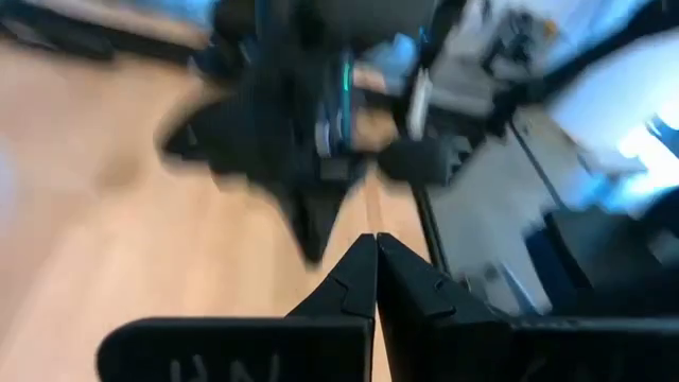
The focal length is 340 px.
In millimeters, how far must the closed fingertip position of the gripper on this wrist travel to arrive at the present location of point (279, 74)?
144

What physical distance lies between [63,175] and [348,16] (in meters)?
0.45

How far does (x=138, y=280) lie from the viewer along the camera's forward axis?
14.83 inches

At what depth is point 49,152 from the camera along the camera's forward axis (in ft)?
1.43

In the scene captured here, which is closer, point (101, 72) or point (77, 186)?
point (77, 186)

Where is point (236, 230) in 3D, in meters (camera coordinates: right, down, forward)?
(-0.141, 0.049, 0.455)

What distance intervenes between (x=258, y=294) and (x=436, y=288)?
0.38 metres

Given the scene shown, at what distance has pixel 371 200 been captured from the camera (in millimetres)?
572

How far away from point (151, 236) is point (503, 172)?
89.73 inches

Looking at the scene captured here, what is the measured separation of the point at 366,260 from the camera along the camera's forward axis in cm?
8.5

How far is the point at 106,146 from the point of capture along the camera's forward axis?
46.9cm

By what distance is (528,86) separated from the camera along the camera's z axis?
27.45 inches

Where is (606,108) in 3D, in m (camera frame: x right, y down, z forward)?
(2.289, -0.742, 2.949)

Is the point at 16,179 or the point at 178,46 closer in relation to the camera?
the point at 16,179

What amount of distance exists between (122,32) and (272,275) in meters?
0.52

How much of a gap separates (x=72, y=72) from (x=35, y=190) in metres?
0.24

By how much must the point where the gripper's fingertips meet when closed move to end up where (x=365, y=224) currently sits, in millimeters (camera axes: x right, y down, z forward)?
(25, 28, 425)

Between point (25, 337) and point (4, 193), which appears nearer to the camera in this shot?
point (25, 337)

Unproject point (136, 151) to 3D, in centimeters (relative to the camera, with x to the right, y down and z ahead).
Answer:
(-29.2, -6.1, 48.2)

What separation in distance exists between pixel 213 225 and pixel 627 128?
3.68m

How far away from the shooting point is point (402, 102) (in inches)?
28.88

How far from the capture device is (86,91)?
0.52m

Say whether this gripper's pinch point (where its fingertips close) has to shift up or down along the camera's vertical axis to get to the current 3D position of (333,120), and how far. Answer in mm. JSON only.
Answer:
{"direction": "up", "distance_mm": 64}

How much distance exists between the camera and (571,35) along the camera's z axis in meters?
2.91

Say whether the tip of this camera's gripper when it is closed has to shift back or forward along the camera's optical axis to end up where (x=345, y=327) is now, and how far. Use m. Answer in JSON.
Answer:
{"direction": "back", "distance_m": 0.074}

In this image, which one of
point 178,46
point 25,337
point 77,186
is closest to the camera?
point 25,337

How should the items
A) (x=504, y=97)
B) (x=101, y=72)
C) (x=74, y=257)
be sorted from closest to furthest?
(x=74, y=257) < (x=101, y=72) < (x=504, y=97)
